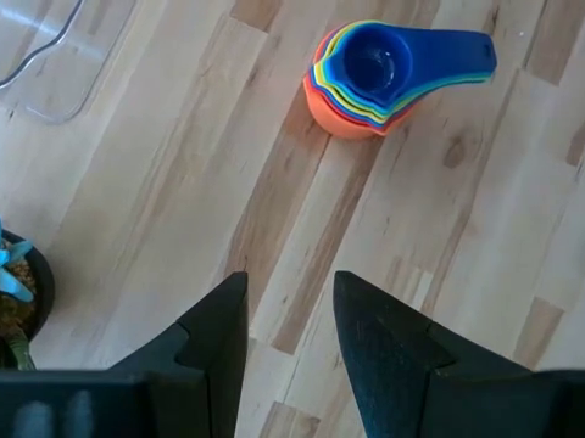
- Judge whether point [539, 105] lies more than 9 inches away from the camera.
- yes
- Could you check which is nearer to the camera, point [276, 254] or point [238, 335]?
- Out of point [276, 254] and point [238, 335], closest to the camera is point [238, 335].
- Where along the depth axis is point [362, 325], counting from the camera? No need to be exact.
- Measured from the camera, point [362, 325] is 3 inches away.
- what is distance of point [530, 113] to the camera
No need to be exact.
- Looking through the camera, point [530, 113] is about 15 inches away.
